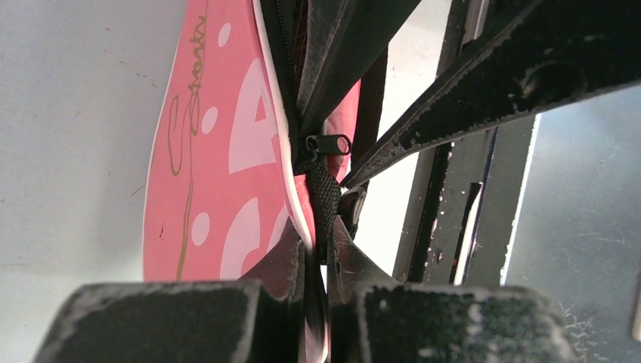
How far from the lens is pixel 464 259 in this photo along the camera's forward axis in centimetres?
40.4

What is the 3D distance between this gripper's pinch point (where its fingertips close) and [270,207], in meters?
0.024

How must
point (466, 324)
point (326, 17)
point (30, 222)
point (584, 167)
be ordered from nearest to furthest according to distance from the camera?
1. point (466, 324)
2. point (326, 17)
3. point (30, 222)
4. point (584, 167)

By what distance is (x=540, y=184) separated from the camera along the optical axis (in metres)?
0.438

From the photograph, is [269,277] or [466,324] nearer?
[466,324]

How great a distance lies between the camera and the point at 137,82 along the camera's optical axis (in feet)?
0.943

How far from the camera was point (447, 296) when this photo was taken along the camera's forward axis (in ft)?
0.109

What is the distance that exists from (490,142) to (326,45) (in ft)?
1.271

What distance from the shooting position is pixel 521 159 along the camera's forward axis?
42.2cm

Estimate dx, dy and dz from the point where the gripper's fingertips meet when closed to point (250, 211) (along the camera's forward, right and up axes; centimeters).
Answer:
(1.6, -3.5, 0.3)

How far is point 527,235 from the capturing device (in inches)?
17.11

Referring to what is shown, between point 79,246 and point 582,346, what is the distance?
65.2 cm

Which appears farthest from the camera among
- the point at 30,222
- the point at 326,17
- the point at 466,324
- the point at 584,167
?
the point at 584,167

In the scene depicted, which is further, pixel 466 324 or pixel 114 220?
pixel 114 220

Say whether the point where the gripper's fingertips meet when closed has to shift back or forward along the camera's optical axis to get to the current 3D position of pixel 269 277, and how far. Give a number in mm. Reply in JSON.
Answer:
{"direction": "back", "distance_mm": 71}

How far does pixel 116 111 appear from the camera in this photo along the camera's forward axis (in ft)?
0.930

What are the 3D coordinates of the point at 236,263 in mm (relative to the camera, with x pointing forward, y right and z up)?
(167, -44, -42)

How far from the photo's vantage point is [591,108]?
46.2 centimetres

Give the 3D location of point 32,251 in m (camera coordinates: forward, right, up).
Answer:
(0.269, -0.243, -0.057)

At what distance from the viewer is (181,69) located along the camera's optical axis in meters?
0.276

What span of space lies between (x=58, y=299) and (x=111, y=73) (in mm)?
200

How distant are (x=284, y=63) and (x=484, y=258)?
0.395m

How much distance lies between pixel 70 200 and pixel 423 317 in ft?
1.091

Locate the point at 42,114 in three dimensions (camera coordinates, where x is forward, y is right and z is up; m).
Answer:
(0.267, -0.232, 0.057)

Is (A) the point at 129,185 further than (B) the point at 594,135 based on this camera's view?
No

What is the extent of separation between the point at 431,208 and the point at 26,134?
0.403 m

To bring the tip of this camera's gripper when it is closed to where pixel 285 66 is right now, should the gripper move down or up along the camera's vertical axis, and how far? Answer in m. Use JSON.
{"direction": "up", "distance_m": 0.058}
